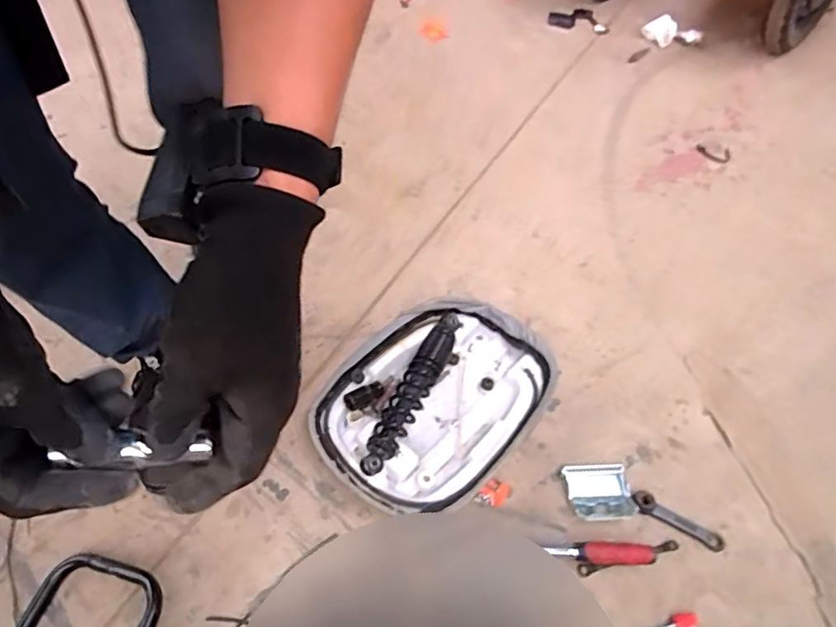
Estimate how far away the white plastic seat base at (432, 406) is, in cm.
80.6
